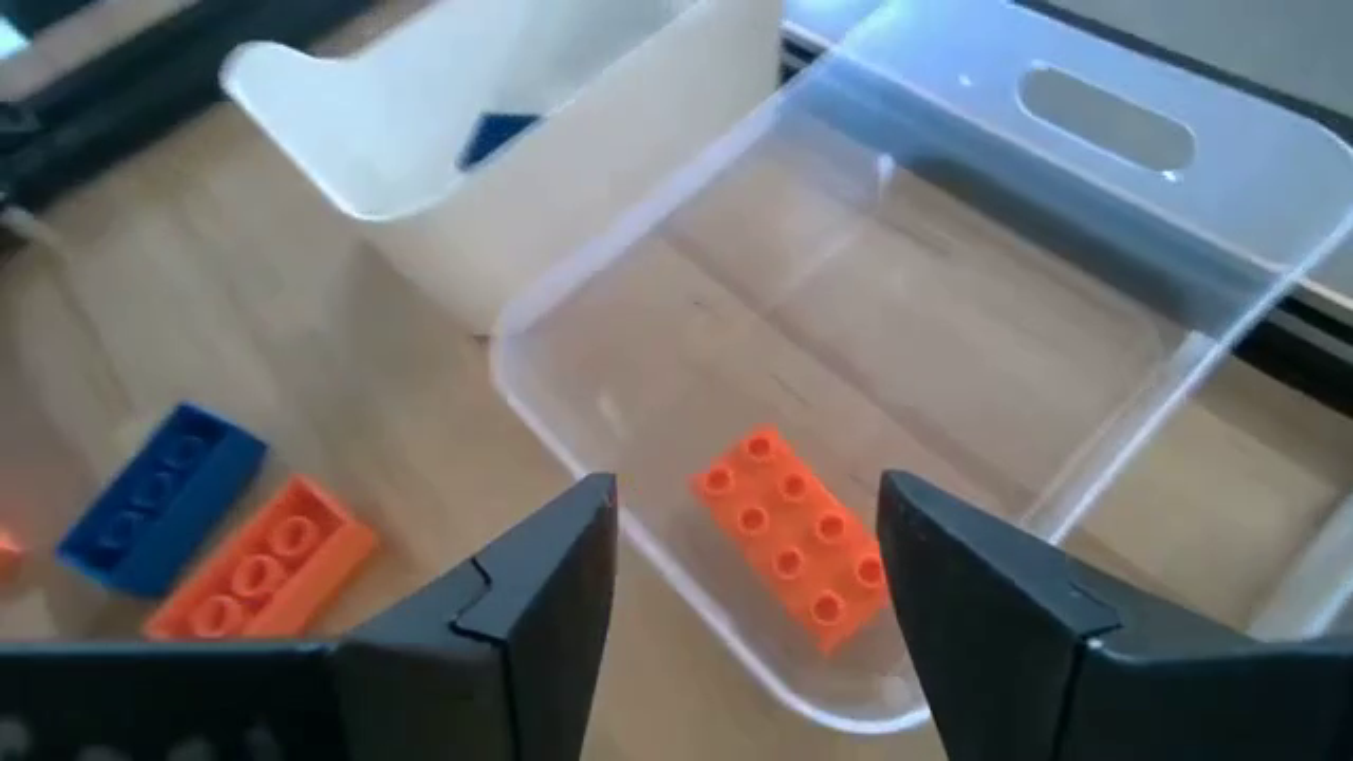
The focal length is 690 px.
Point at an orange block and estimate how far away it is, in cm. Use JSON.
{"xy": [256, 592], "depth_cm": 21.9}
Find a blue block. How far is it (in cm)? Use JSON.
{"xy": [130, 546], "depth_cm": 23.5}
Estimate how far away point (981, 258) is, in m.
0.27
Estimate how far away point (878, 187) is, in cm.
29.0
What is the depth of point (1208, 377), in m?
0.23
